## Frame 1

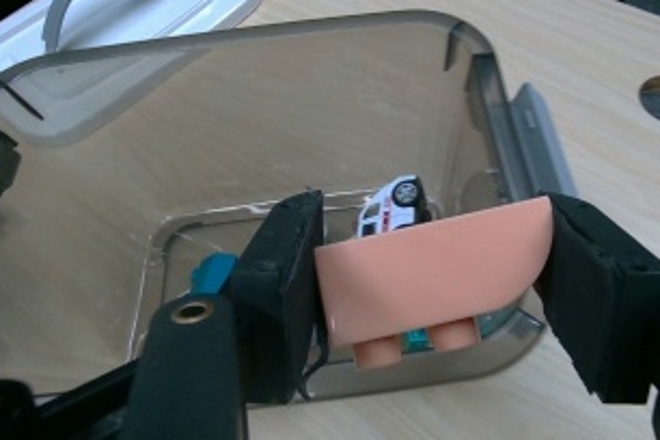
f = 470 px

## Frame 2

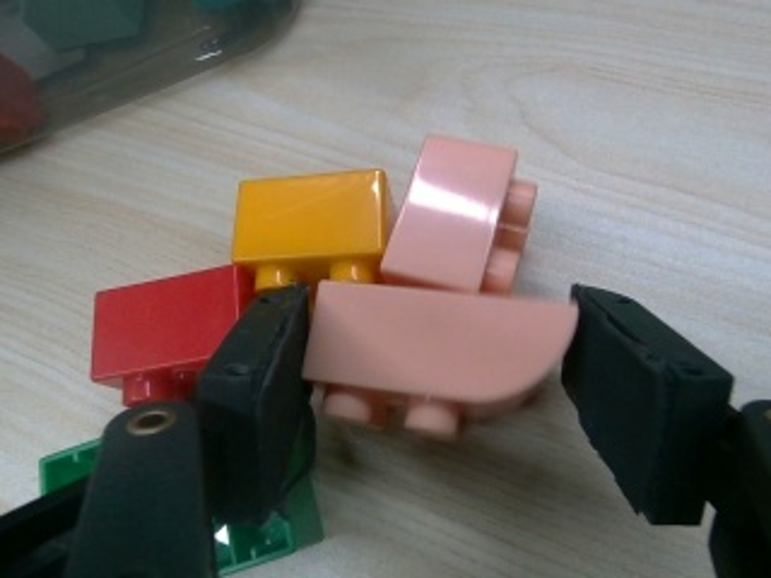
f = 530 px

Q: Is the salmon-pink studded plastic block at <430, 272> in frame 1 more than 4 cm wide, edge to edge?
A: no
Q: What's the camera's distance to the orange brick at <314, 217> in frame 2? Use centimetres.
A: Looks like 10.6 cm.
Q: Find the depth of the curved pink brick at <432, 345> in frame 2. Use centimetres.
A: Close to 8.0 cm.
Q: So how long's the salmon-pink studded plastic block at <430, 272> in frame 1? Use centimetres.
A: Estimated 4.4 cm.
